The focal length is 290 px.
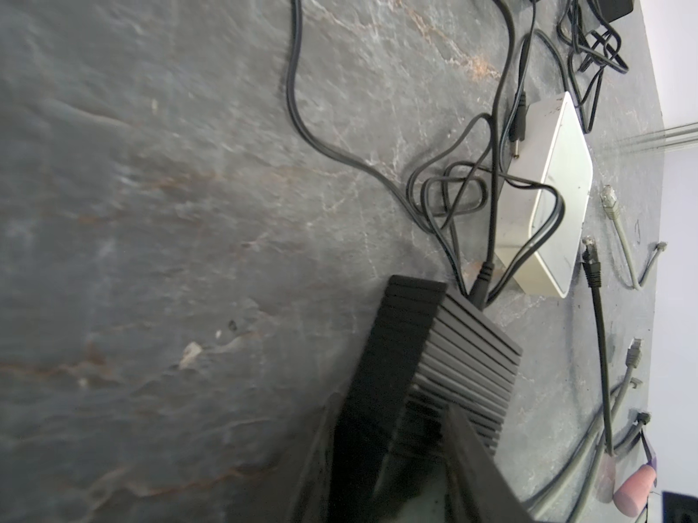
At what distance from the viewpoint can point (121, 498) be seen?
0.07 metres

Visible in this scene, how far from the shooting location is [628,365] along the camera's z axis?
13.27 inches

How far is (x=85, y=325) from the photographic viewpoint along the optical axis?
0.225 feet

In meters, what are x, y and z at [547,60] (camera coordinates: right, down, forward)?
(0.143, -0.135, 0.196)

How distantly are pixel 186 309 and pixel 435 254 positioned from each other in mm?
97

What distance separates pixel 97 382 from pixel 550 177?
197 mm

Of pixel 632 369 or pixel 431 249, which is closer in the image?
pixel 431 249

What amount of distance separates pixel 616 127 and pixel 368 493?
439 mm

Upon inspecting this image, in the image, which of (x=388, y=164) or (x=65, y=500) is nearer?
(x=65, y=500)

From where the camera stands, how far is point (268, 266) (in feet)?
0.29

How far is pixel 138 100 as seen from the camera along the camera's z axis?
7.2 cm

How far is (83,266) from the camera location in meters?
0.07

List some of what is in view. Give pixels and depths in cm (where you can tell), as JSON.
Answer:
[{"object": "black cable", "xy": [596, 280]}, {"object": "switch", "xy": [455, 353], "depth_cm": 9.8}]

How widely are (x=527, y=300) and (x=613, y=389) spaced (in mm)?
282

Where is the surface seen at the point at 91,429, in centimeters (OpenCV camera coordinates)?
(-5.4, 3.3, 7.0)

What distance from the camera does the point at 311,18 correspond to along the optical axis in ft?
0.31

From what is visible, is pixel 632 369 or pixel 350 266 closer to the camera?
pixel 350 266

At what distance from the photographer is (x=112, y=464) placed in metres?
0.07
